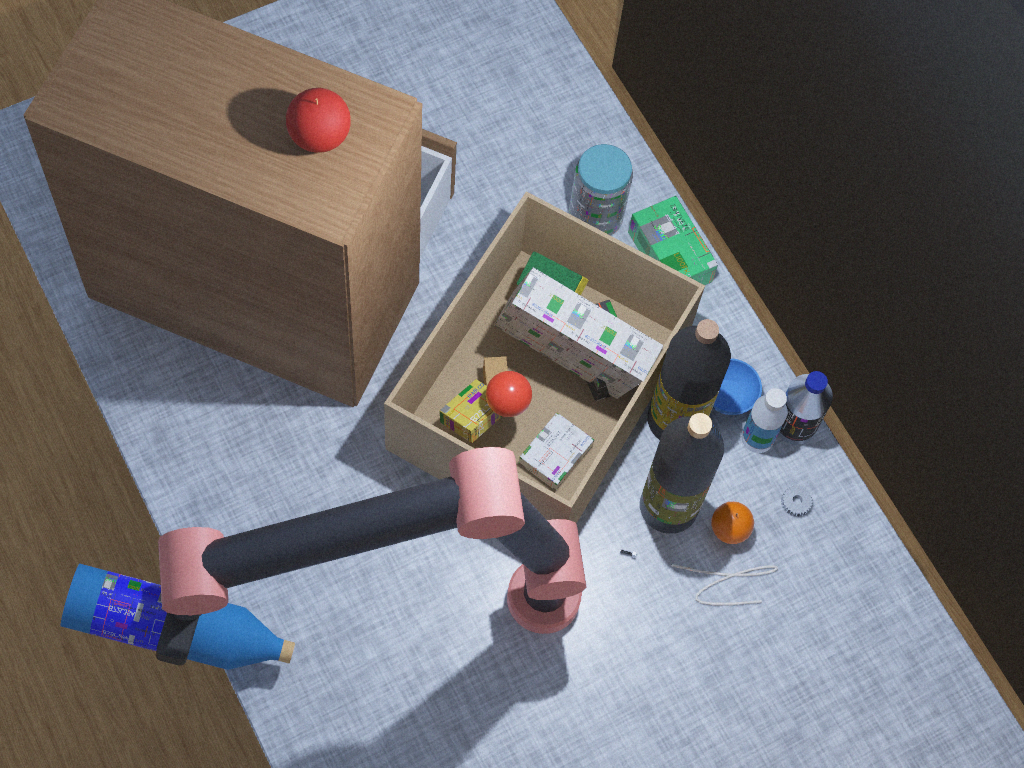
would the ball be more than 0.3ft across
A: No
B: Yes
A
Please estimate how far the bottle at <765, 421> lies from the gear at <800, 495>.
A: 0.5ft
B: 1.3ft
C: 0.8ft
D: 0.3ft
A
